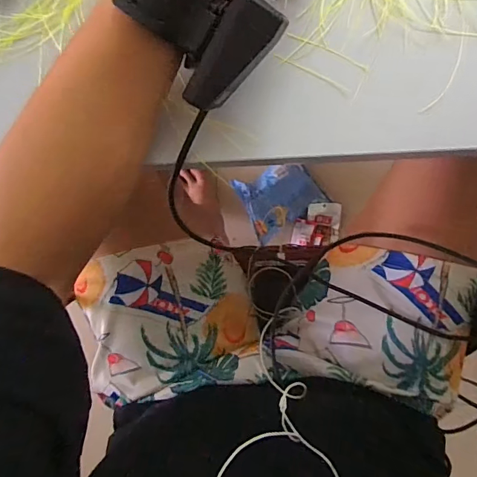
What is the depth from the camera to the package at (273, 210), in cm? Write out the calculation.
Edges: (255, 235), (330, 199)
True span across the line of sight ≈ 19.5 cm
Apparent span = sqrt((330 - 255)^2 + (235 - 199)^2) = 83 px
Focal length ≈ 430 px
Distance from the camera = focal length * true span / apparent span = 430 * 19.5 / 83 = 101.0 cm
